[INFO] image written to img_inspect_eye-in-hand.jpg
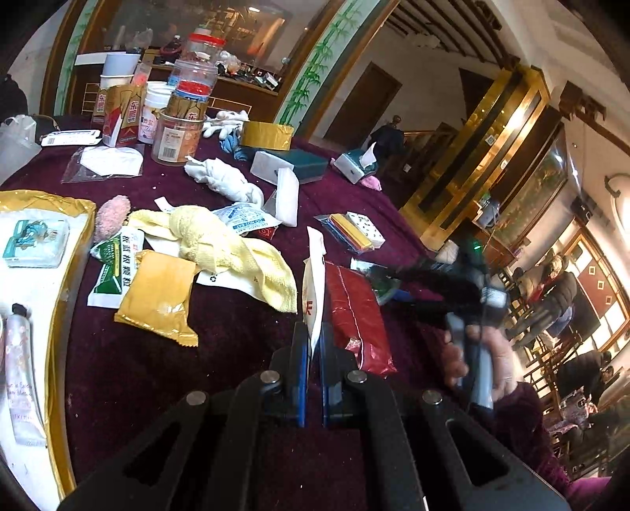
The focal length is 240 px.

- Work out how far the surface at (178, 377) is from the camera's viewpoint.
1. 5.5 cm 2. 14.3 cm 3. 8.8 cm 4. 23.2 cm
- 2. 14.3 cm
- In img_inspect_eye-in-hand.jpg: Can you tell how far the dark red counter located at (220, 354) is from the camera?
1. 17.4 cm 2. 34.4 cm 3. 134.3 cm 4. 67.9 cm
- 1. 17.4 cm
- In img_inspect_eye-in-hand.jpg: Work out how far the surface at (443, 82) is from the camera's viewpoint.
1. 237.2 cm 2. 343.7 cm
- 2. 343.7 cm
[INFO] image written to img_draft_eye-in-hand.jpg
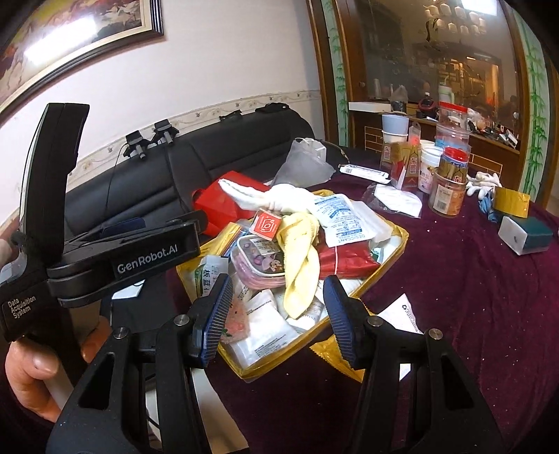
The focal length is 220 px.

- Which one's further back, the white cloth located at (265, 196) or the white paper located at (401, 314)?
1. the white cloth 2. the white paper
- 1. the white cloth
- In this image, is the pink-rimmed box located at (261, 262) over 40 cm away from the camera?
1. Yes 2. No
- 2. No
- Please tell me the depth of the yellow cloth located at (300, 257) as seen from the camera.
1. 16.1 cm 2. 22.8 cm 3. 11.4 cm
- 2. 22.8 cm
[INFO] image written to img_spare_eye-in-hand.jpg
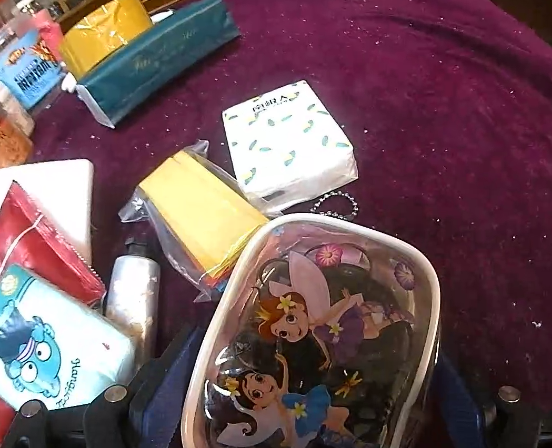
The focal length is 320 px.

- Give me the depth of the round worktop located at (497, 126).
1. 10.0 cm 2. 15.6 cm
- 2. 15.6 cm
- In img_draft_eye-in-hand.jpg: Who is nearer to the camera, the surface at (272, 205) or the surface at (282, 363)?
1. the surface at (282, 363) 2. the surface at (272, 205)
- 1. the surface at (282, 363)
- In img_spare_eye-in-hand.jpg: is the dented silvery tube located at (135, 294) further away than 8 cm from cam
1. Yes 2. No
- 1. Yes
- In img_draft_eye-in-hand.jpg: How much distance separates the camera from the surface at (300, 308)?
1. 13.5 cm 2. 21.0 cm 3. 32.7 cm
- 2. 21.0 cm
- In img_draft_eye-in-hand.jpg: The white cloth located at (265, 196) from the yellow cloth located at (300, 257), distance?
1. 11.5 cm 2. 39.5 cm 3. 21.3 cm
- 1. 11.5 cm
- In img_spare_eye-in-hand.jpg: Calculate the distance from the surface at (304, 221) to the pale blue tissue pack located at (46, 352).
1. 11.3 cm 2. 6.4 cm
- 1. 11.3 cm
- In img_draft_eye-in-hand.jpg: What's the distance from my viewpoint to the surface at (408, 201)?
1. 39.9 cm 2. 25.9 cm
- 1. 39.9 cm
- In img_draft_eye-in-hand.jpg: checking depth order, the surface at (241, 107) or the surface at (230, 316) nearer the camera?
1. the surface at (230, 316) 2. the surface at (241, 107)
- 1. the surface at (230, 316)
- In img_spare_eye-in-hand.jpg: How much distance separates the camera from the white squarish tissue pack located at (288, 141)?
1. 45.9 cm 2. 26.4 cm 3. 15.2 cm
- 3. 15.2 cm
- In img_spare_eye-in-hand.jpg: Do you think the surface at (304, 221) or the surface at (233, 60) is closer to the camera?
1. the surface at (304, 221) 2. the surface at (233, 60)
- 1. the surface at (304, 221)
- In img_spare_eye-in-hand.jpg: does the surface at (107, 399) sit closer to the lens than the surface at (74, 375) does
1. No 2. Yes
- 2. Yes
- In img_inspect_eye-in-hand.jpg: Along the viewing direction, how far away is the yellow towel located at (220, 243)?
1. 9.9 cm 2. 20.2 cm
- 2. 20.2 cm
